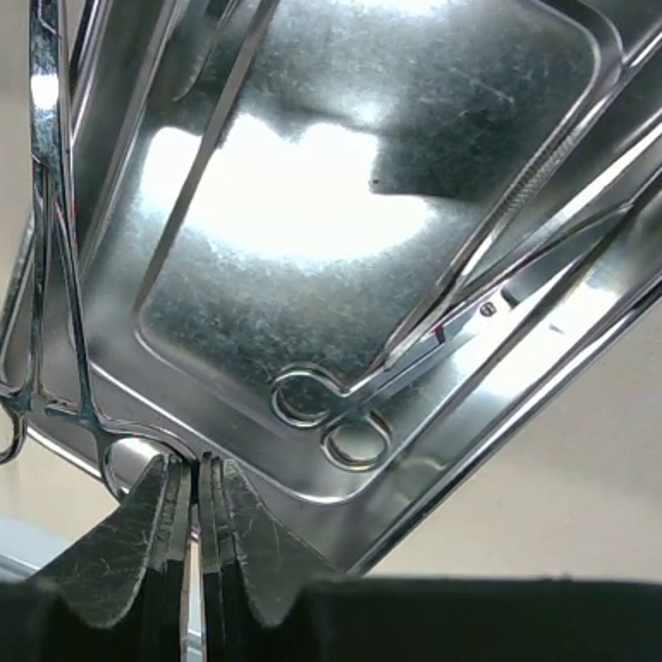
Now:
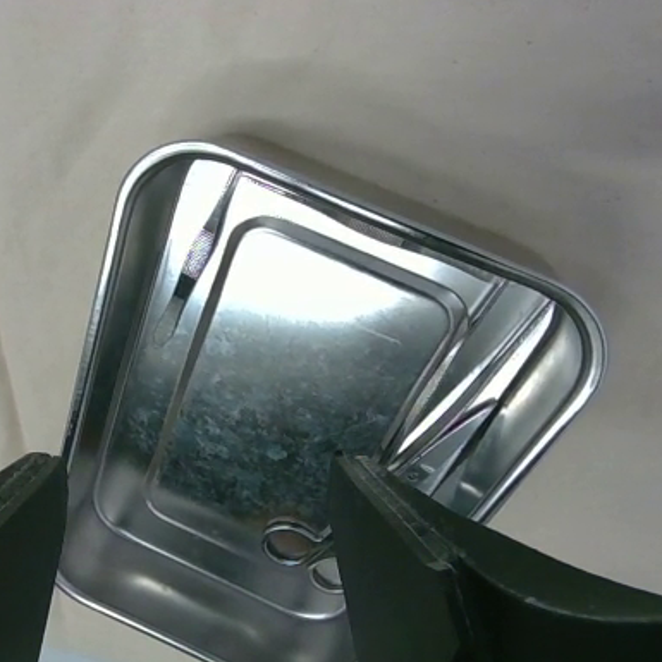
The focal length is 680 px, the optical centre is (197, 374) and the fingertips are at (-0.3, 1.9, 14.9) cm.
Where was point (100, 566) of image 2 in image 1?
[63, 400]
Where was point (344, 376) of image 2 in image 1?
[421, 153]
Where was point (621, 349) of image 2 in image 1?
out of view
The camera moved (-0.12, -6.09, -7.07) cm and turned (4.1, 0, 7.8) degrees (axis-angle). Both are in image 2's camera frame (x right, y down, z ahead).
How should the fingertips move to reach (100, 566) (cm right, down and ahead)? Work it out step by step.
Same point in image 1: (63, 400)
Lens distortion: small
With the camera's turn undone = (63, 400) rotated by (-4.1, 0, -7.8) degrees = (70, 467)
Shift in y = 467 - 566 = -99 px
Pixels from centre = 467 - 374 = 93 px
Depth = (focal length * move down - pixels from centre * move ahead) / shift = (680 * (-6.09) - 93 * (-7.07)) / (-99) = (-4141.2 - (-657.51)) / (-99) = -3483.69 / (-99) = 35.2 cm
Right of the camera = (x - centre x) * depth / focal length = (100 - 197) * 35.2 / 680 = -5.0 cm
Down from the camera = (y - centre y) * depth / focal length = (566 - 374) * 35.2 / 680 = 9.9 cm
From the fingertips = (right, down, depth) - fingertips = (-5.0, 9.9, 35.2) - (-0.3, 1.9, 14.9) = (-4.7, 8.0, 20.3) cm
Would closing now pinch that exact spot? no
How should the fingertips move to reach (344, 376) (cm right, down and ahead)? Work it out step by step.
Same point in image 1: (421, 153)
Lens distortion: small
With the camera's turn undone = (421, 153) rotated by (-4.1, 0, -7.8) degrees = (388, 178)
Shift in y = 178 - 376 = -198 px
Pixels from centre = 178 - 374 = -196 px
Depth = (focal length * move down - pixels from centre * move ahead) / shift = (680 * (-6.09) - (-196) * (-7.07)) / (-198) = (-4141.2 - 1385.72) / (-198) = -5526.92 / (-198) = 27.9 cm
Right of the camera = (x - centre x) * depth / focal length = (344 - 197) * 27.9 / 680 = 6.0 cm
Down from the camera = (y - centre y) * depth / focal length = (376 - 374) * 27.9 / 680 = 0.1 cm
From the fingertips = (right, down, depth) - fingertips = (6.0, 0.1, 27.9) - (-0.3, 1.9, 14.9) = (6.3, -1.8, 13.0) cm
Would closing now pinch that exact spot? no
